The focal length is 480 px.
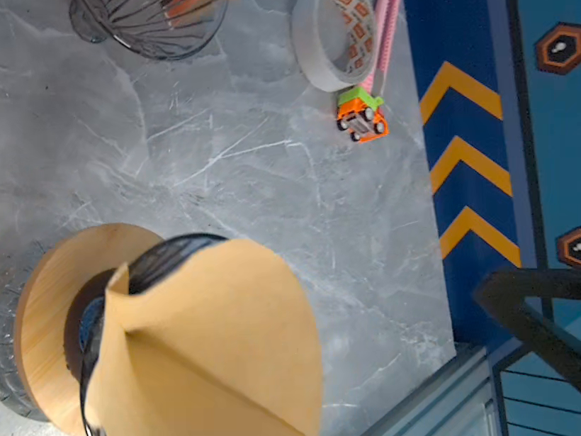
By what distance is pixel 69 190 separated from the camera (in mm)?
303

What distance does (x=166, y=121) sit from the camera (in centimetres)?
36.9

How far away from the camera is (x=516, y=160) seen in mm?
663

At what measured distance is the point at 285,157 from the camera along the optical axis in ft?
1.53

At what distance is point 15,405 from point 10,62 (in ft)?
0.69

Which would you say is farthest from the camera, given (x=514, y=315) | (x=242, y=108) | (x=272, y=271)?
(x=242, y=108)

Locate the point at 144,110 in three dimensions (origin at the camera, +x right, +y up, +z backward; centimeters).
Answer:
(-11.0, 7.7, -35.5)

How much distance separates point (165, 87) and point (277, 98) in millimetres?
122

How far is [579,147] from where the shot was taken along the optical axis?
2.060 feet

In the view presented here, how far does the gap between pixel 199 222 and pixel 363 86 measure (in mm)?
228

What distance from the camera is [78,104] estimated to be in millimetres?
313

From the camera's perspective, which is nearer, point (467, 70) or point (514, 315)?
point (514, 315)

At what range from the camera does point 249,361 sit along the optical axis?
20.4 centimetres

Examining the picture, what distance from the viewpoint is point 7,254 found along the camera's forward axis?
0.873ft

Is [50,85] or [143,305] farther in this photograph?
[50,85]

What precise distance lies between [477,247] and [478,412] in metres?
0.20

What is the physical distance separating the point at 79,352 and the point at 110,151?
0.569 ft

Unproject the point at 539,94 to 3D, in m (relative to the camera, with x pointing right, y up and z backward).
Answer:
(0.242, 0.115, -0.637)

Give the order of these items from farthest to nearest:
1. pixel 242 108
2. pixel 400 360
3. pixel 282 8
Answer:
pixel 400 360
pixel 282 8
pixel 242 108

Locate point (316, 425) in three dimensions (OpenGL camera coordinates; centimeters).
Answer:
(0.9, -7.8, -19.8)

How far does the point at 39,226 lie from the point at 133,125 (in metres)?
0.10

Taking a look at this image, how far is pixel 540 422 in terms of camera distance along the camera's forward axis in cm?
71.8

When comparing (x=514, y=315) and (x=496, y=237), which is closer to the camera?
(x=514, y=315)
